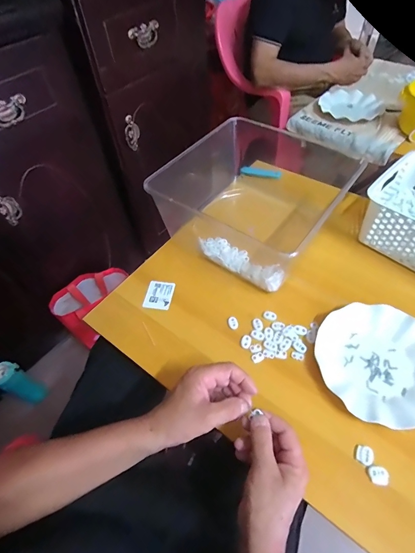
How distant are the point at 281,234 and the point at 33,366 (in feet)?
2.90

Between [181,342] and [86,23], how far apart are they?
2.156 ft

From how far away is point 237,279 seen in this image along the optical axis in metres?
0.58

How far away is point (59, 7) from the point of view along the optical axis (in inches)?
22.62

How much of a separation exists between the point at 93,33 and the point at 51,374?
0.96 m

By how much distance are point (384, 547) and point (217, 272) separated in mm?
464

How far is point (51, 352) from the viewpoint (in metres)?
1.02

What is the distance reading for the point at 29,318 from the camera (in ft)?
2.92

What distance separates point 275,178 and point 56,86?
1.688ft

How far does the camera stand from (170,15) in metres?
0.76

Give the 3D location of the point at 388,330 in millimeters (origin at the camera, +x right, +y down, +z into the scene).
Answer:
(291, 87, 488)

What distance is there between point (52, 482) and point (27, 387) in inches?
24.52

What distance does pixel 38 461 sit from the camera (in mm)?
331

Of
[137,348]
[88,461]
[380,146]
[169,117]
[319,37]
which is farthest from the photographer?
[319,37]

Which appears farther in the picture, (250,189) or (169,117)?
(169,117)

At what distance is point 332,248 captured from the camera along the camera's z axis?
2.006 feet

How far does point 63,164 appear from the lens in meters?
0.74

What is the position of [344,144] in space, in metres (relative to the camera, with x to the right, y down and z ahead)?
(0.391, -0.377, 0.868)

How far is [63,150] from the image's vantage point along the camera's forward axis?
2.357 ft

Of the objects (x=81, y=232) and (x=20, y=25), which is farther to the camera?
(x=81, y=232)

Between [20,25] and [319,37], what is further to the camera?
[319,37]

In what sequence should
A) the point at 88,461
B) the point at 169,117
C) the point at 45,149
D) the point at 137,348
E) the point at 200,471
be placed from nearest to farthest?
the point at 88,461 < the point at 200,471 < the point at 137,348 < the point at 45,149 < the point at 169,117

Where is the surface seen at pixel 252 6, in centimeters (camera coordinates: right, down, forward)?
(16.5, -98.5, 110.5)
